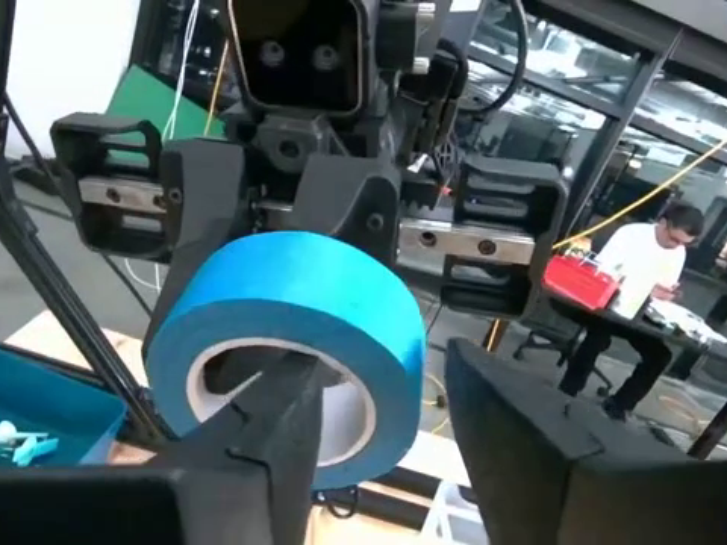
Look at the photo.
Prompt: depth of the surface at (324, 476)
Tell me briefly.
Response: Its depth is about 0.4 feet.

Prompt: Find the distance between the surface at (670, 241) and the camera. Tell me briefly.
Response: Looks like 9.4 feet.

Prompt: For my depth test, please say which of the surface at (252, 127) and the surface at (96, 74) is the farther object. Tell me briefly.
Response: The surface at (96, 74).

